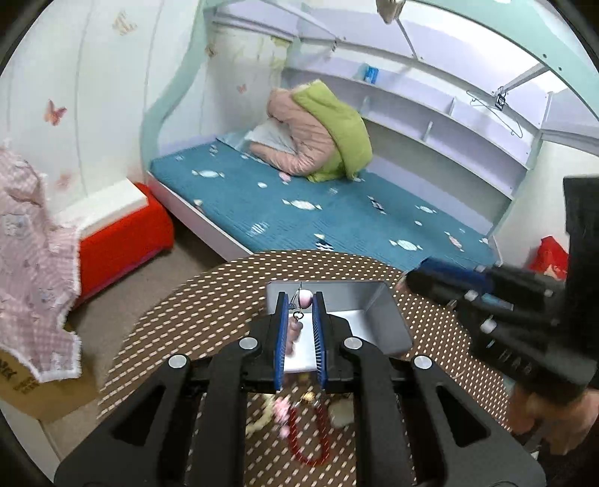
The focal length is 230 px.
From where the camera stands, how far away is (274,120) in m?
1.23

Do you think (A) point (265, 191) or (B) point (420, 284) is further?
(A) point (265, 191)

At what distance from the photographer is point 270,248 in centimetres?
77.1

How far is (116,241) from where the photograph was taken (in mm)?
789

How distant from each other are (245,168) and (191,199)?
1.292 feet

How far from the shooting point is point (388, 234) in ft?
3.27

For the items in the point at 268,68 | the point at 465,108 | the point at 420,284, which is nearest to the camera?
the point at 420,284

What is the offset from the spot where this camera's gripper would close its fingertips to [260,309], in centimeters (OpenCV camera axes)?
(-4.9, 5.0, 14.4)

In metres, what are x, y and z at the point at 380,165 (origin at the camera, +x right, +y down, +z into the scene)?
(0.579, -0.542, 1.512)

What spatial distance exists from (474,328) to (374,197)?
1262 millimetres

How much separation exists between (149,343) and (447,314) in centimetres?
44.0

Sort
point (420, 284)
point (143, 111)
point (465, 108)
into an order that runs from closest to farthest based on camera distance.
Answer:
point (420, 284) < point (143, 111) < point (465, 108)

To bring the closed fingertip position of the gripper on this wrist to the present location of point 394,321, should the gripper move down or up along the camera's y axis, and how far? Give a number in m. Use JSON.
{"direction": "down", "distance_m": 0.055}

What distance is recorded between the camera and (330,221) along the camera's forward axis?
0.97 m

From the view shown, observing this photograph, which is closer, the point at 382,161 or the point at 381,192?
the point at 381,192

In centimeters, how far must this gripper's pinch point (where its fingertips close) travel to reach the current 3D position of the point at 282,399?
14.0

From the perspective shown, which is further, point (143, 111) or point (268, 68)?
point (268, 68)

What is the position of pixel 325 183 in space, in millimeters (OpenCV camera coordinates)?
(142, -322, 1249)

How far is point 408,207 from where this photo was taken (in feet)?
4.17

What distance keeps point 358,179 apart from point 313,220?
2.121ft

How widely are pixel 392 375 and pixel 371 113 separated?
5.369 feet

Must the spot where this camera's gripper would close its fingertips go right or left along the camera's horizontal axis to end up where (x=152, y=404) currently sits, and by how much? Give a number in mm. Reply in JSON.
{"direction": "left", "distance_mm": 45}

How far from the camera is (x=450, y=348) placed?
0.27 meters

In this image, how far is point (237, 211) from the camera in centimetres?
88.8

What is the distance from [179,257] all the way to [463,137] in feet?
6.06

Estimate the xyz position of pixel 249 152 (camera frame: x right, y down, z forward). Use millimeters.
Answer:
(-313, -554, 1344)

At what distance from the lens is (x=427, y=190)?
1.39m
